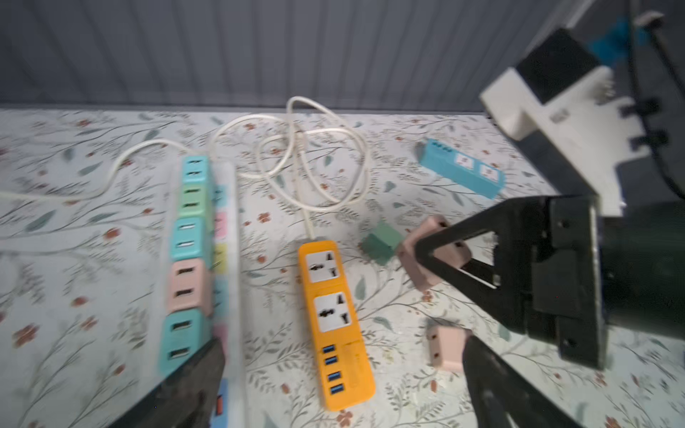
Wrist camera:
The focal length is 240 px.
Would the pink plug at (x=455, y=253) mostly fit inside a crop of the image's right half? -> yes
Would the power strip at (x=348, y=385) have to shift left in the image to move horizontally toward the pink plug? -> no
